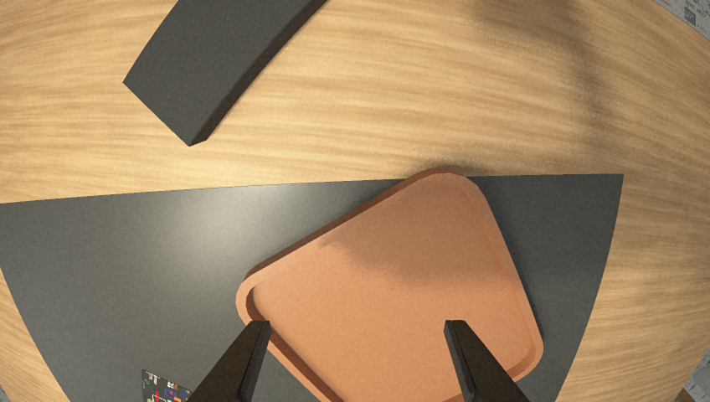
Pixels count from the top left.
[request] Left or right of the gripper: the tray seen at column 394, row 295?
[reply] Right.
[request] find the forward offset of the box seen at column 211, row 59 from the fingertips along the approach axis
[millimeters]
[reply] 61 mm from the fingertips.
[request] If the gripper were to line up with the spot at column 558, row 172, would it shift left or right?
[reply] The answer is right.
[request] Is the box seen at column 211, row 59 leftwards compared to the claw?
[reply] Yes
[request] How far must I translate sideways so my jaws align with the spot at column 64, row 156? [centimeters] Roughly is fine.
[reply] Roughly 22 cm left for the spot at column 64, row 156.
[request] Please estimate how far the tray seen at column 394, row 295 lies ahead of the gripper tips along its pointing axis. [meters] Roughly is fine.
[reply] That'd be 0.08 m.
